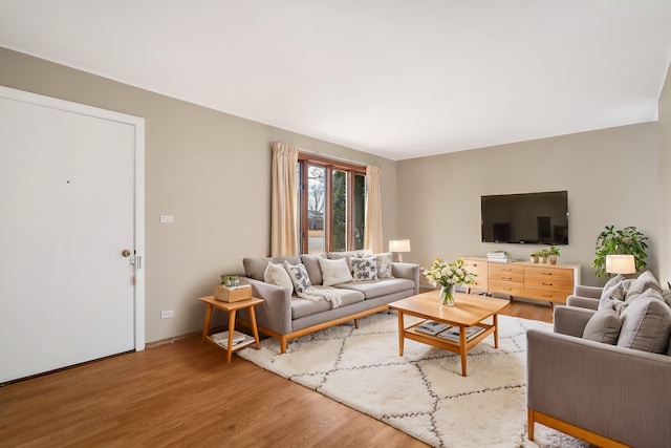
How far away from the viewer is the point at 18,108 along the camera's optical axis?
9.15 feet

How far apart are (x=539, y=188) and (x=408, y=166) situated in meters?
2.49

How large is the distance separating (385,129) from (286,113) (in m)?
1.54

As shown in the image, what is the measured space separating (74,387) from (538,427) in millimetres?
3446

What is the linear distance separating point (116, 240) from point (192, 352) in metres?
1.35

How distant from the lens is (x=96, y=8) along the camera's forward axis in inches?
88.2

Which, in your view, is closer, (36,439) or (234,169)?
(36,439)

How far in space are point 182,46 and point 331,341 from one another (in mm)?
3141

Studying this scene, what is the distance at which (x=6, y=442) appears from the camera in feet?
6.66

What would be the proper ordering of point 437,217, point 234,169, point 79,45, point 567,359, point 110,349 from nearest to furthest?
point 567,359
point 79,45
point 110,349
point 234,169
point 437,217

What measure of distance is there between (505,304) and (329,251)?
306cm

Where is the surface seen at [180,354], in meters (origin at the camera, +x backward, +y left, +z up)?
(-3.38, 1.57, -1.32)

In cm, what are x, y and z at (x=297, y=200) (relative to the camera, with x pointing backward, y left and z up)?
(-510, 59, 35)

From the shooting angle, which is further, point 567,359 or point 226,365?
point 226,365

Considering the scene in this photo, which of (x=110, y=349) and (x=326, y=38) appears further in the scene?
(x=110, y=349)

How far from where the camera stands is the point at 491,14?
2.25 m

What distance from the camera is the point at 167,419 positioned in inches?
89.2

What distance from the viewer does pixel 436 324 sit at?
3.45 metres

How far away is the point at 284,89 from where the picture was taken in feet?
11.5

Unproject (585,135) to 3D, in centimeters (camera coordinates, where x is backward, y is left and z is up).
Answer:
(-509, -382, 134)

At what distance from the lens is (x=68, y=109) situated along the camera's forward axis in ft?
9.93

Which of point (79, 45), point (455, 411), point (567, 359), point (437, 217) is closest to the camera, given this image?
point (567, 359)

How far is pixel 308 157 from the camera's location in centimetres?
539
